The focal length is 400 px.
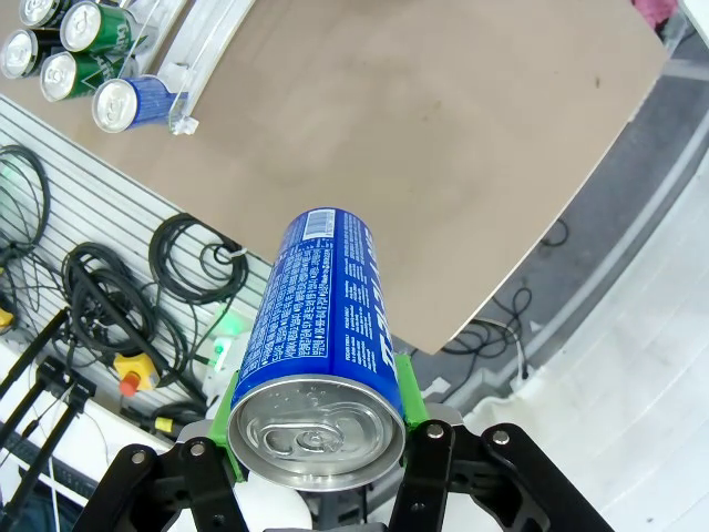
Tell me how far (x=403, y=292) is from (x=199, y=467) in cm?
47.5

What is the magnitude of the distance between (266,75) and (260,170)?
0.379ft

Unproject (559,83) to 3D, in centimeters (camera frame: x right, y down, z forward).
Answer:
(25.8, -24.1, 42.8)

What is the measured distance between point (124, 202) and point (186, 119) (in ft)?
0.956

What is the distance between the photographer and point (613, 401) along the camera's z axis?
1223 mm

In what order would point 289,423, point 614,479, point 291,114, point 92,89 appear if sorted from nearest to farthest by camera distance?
point 289,423
point 92,89
point 291,114
point 614,479

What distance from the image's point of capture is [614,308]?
1.467m

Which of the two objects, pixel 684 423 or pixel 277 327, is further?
pixel 684 423

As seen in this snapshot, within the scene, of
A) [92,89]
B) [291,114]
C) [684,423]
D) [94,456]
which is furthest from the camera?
[684,423]

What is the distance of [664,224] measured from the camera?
54.55 inches

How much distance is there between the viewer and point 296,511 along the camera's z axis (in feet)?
1.515

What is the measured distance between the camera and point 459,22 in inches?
15.70

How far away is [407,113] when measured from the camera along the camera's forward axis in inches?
17.66

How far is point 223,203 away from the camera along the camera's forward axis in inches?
19.30

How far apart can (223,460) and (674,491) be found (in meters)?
1.340

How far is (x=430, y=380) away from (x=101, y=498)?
5.843 ft

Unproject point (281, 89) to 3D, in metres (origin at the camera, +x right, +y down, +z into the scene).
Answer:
(-0.086, -0.215, 0.433)

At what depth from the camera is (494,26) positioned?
400 mm

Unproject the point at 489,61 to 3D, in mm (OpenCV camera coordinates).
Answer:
(159, -254, 419)

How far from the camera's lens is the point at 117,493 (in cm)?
7.5

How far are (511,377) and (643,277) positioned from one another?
75.2 centimetres
